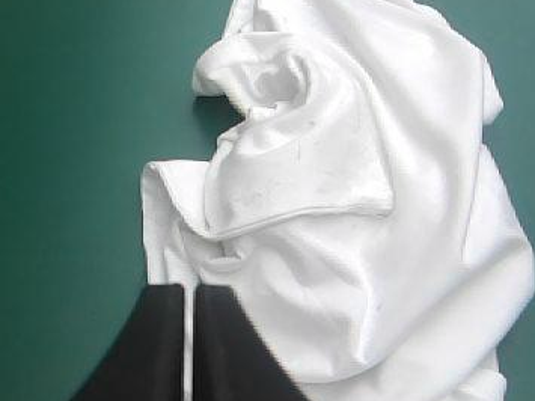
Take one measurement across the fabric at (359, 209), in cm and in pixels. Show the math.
Physical size ≈ 22.1 cm
Edges: (144, 211), (513, 209)
Size in pixels = √((513 - 144)² + (211 - 209)²) = 369 px
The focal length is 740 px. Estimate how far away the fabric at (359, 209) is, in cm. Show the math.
Depth = focal length · physical size / size in pixels = 740 · 22.1 / 369 = 44.3 cm
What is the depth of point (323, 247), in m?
0.41
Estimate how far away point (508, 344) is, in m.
0.42
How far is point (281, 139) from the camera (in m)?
0.44
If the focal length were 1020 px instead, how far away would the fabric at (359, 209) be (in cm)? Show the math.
Depth = focal length · physical size / size in pixels = 1020 · 22.1 / 369 = 61.1 cm
